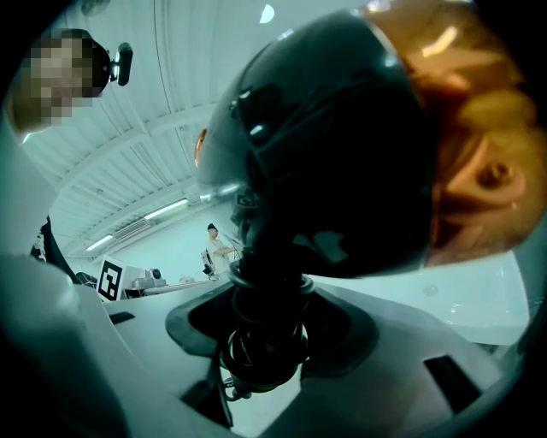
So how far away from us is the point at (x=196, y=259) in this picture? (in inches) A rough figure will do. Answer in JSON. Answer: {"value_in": 148}
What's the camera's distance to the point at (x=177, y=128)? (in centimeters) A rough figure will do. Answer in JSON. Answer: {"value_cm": 148}
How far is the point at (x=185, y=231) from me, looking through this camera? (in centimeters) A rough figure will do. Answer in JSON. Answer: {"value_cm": 396}
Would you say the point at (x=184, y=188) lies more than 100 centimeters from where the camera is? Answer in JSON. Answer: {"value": true}
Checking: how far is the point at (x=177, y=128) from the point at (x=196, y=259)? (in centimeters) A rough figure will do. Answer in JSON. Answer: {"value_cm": 371}
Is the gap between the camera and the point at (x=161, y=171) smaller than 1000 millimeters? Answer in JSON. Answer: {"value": false}
